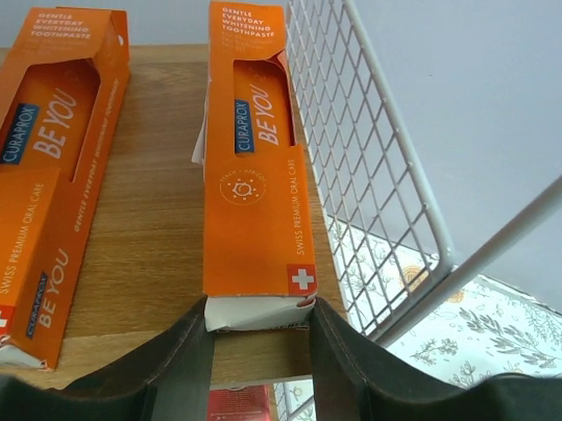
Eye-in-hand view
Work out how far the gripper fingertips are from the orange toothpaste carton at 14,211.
The gap is 8.9cm.
